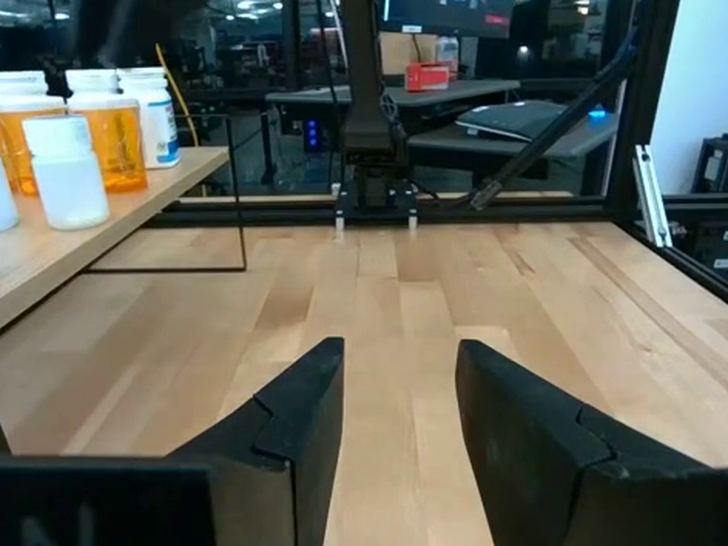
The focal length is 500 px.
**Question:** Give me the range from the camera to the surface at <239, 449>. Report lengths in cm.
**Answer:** around 6.0 cm

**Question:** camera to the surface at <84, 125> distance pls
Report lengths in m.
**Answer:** around 0.280 m

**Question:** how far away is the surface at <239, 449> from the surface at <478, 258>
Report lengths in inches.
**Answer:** around 22.8 in

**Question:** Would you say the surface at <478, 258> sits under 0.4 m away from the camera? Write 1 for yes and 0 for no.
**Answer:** 0

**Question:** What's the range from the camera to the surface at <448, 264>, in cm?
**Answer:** around 60.2 cm

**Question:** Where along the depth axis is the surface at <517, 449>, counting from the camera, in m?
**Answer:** around 0.074 m

